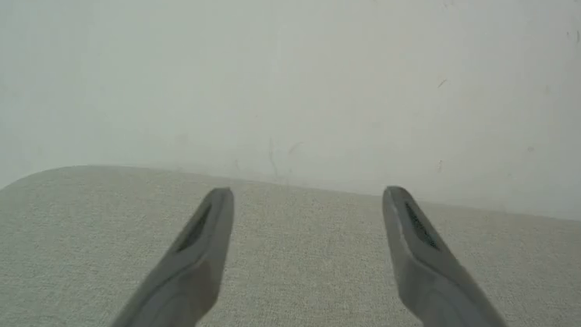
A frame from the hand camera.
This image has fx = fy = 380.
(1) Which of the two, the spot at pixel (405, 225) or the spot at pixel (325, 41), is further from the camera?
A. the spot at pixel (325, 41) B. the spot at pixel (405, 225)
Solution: A
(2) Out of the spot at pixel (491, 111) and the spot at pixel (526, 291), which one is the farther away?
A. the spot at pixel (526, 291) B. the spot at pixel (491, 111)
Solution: B
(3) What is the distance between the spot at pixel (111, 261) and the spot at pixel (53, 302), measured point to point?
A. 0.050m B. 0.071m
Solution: A
